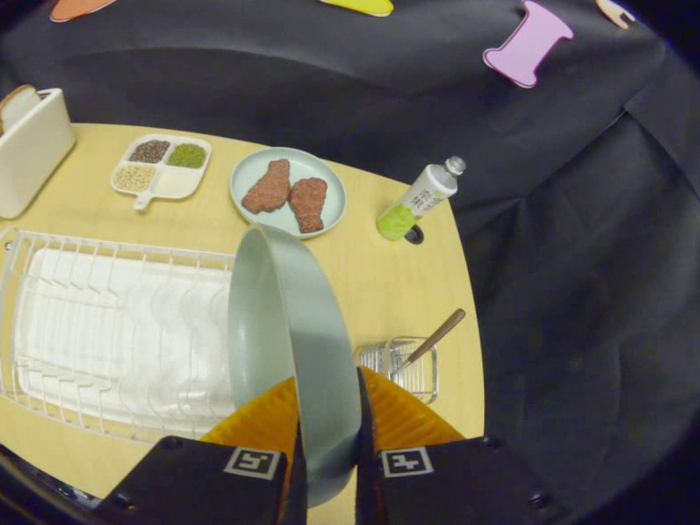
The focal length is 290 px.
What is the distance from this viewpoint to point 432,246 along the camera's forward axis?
584mm

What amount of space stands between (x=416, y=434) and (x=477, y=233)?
3.384ft

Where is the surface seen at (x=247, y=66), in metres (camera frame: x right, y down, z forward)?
(-0.190, -0.434, 0.402)

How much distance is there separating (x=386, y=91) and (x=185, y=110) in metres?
0.437

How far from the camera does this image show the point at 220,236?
401mm

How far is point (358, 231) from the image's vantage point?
0.525 meters

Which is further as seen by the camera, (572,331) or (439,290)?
(572,331)

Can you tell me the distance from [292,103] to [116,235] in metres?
0.452

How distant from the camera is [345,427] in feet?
0.280

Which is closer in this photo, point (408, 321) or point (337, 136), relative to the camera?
point (408, 321)

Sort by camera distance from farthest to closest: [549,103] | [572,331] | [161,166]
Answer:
[572,331] → [549,103] → [161,166]

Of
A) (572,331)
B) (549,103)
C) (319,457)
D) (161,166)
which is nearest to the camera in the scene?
(319,457)

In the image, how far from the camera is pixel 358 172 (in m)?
0.615

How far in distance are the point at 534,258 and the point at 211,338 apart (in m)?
0.870

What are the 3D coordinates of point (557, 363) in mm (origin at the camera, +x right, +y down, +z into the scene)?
(594, 327, 610)

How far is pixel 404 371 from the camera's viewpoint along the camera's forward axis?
14.35 inches

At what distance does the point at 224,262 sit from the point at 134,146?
350mm

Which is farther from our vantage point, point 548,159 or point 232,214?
point 548,159

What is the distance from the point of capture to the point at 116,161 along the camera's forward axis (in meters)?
0.367

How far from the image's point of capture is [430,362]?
451 mm

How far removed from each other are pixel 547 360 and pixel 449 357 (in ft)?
1.492

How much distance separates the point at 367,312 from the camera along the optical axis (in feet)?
1.463

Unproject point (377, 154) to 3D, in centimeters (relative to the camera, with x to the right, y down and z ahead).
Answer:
(7.3, -31.3, 68.4)
